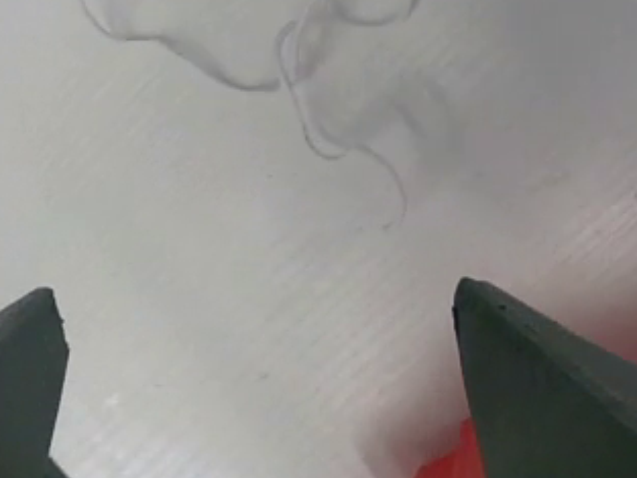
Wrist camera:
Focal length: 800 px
1. Which sits further from the lens, point (x=493, y=363) or point (x=35, y=188)? Answer in JSON.
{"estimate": "point (x=35, y=188)"}
2. Between point (x=35, y=188) and point (x=294, y=112), how far is it? Answer in centimetres. Roughly is fine. Answer in JSON.
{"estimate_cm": 11}
3. For the log: distance between point (x=591, y=114) and point (x=255, y=407)? Answer in centimetres. Roughly is fine. Answer in JSON.
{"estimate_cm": 16}
4. Which one is less deep in the scene, point (x=285, y=373) or point (x=591, y=114)? Answer in JSON.
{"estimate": "point (x=591, y=114)"}
5. How far off is point (x=294, y=112) from whoever took this picture? Answer in centimetres. Roughly is fine. Answer in JSON.
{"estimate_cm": 28}
6. How far off is point (x=635, y=228) from whoever took this picture? Answer in centimetres. Roughly is fine. Answer in JSON.
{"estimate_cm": 26}
